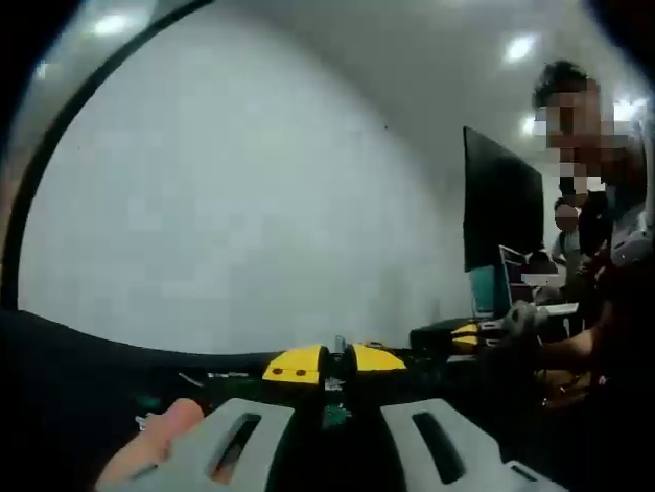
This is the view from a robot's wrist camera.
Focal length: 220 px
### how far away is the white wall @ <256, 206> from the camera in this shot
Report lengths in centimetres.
67.3cm

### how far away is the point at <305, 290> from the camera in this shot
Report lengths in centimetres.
76.5cm

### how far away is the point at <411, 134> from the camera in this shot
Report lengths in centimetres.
173.4cm

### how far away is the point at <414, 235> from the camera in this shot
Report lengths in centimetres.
145.1cm

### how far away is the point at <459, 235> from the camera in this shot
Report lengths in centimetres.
212.2cm

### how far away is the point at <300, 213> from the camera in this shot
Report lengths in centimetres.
80.1cm

